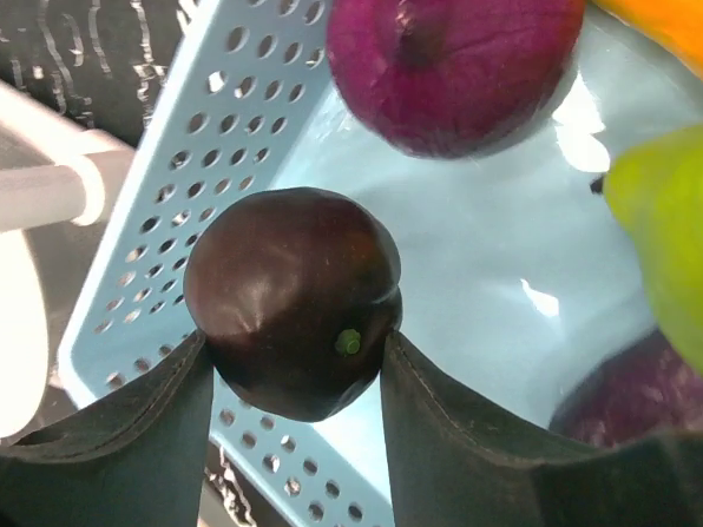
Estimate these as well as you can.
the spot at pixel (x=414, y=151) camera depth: 17 centimetres
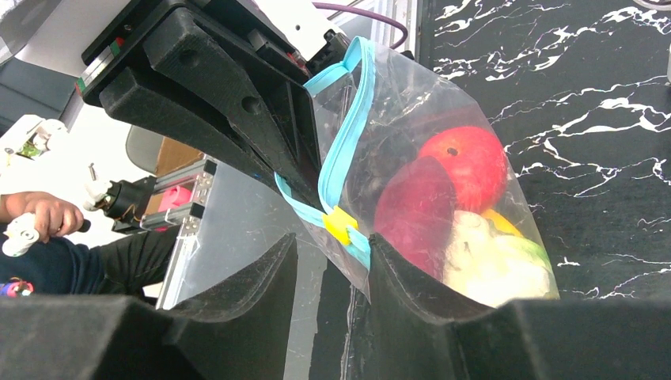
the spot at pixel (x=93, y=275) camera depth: 102 centimetres
